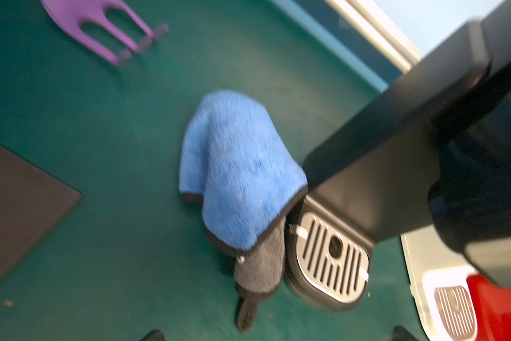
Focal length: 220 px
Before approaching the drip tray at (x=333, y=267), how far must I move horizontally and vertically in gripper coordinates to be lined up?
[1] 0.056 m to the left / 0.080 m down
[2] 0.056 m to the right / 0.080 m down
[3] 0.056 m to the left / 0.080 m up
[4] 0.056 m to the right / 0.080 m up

[2] 0.056 m to the right / 0.080 m down

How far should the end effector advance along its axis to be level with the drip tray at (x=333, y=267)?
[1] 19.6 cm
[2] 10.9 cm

[2] 10.9 cm

